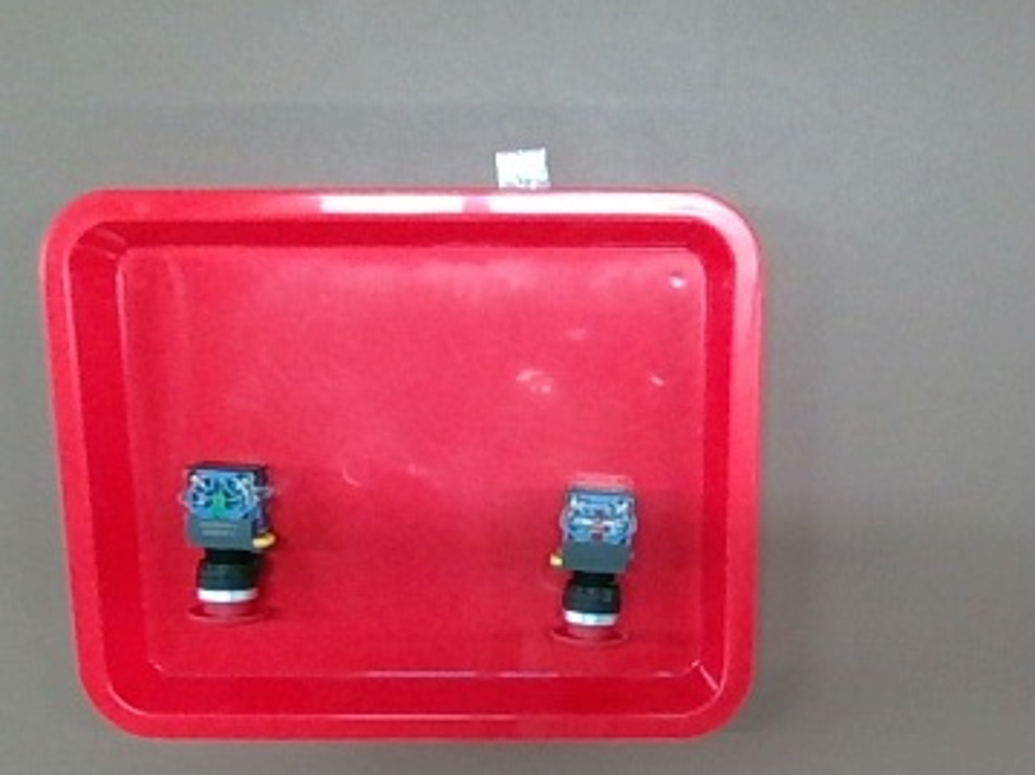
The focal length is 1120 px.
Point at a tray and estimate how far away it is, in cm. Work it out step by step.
Pixel: (425, 321)
Edge pixels: (59, 462), (759, 462)
Span in pixels = 759 − 59 = 700 px
Actual span ≈ 33.0 cm
Depth = focal length × actual span / span in pixels = 1120 × 33.0 / 700 = 52.8 cm
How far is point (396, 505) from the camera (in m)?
0.56
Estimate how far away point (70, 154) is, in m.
0.52
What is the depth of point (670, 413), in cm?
55.0
